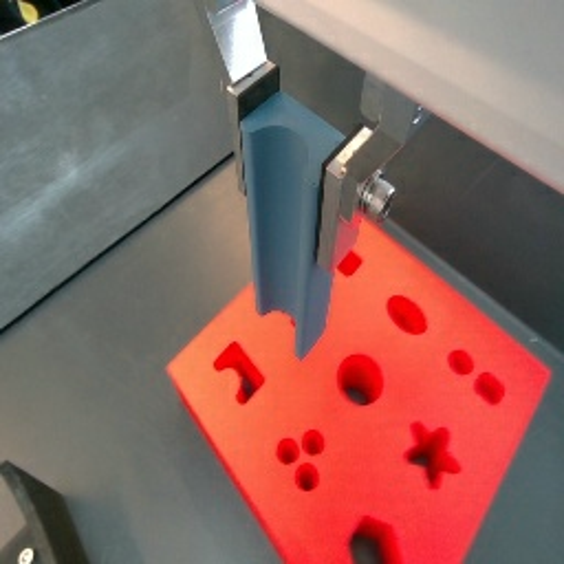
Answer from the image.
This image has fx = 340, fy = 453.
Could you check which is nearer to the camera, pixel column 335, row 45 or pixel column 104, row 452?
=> pixel column 335, row 45
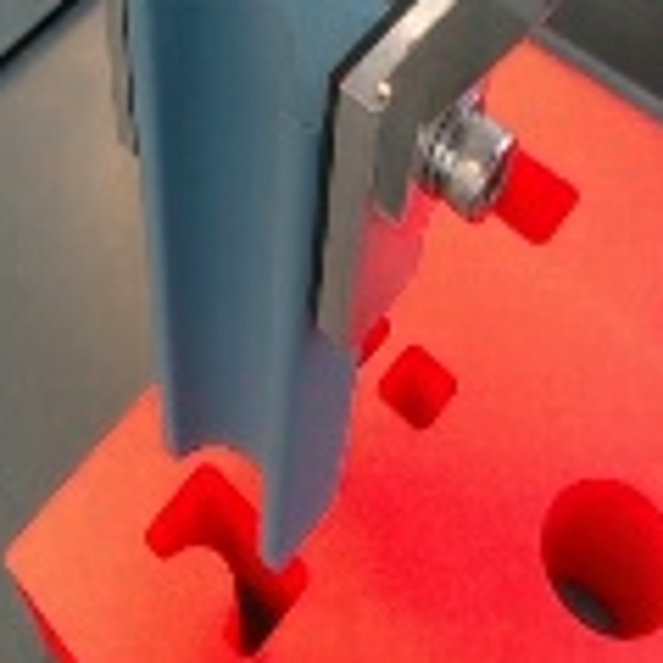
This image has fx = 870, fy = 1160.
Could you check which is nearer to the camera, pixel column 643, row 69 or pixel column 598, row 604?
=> pixel column 598, row 604
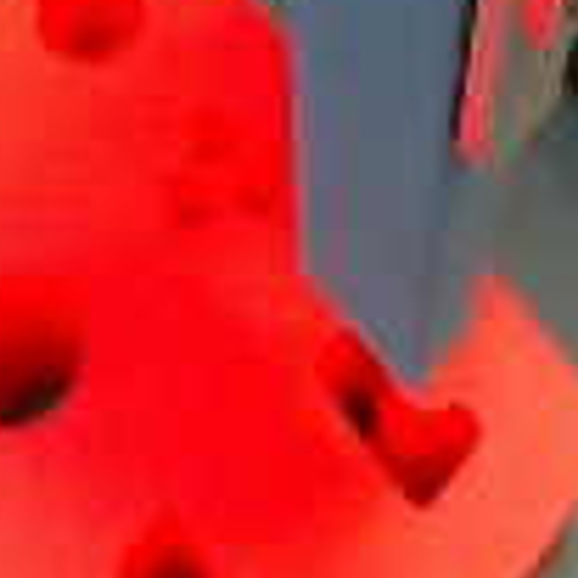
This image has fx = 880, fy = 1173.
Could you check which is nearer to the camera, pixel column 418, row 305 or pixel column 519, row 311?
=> pixel column 418, row 305
